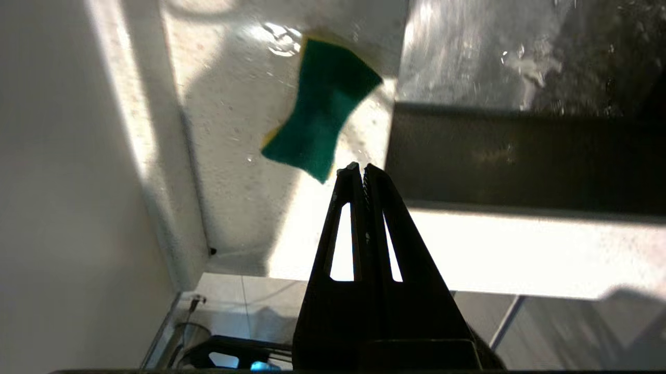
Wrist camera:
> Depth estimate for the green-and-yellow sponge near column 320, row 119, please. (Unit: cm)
Approx. 23.1 cm
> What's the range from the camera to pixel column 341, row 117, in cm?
Approx. 22.7 cm
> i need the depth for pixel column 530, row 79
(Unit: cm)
Approx. 41.8 cm
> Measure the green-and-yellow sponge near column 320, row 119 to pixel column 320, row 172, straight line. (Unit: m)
Approx. 0.042 m
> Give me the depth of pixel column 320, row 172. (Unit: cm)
Approx. 25.5 cm
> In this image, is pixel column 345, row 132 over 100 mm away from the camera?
Yep
